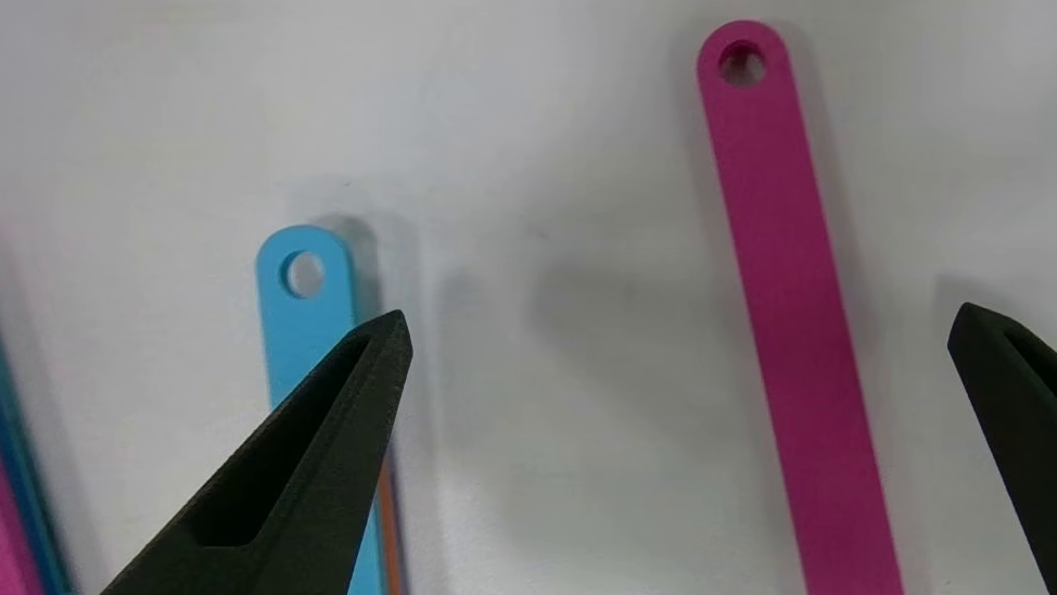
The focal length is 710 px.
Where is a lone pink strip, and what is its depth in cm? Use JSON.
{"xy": [800, 354], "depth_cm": 13.4}
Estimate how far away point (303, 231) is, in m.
0.140
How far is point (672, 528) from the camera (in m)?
0.145
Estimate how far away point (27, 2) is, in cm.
15.9
